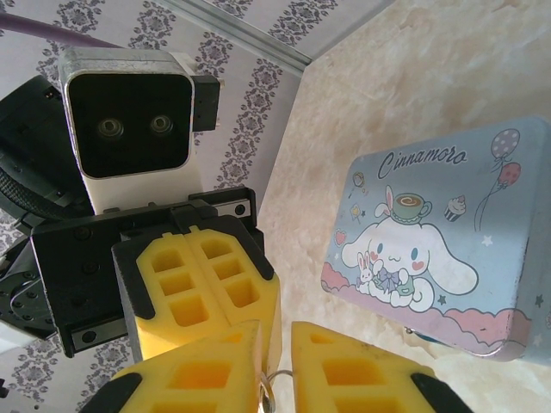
How far is the point at (67,227) located from the light-blue cartoon-printed tin @ (439,249)?
A. 19.6 centimetres B. 13.8 centimetres
A.
Of the two, the point at (67,227) and the light-blue cartoon-printed tin @ (439,249), which is closest to the camera?
A. the point at (67,227) B. the light-blue cartoon-printed tin @ (439,249)
A.
The point at (347,352) from the point at (214,375), distance?
A. 2.9 centimetres B. 4.4 centimetres
A.
Kindly provide the distance between the point at (122,171) and the point at (386,228).
A. 18.7 centimetres B. 39.8 centimetres
A.
Please estimate how far the point at (320,112) lies from the point at (349,178).
A. 34.1 centimetres B. 303.1 centimetres C. 70.6 centimetres D. 146.3 centimetres
A.
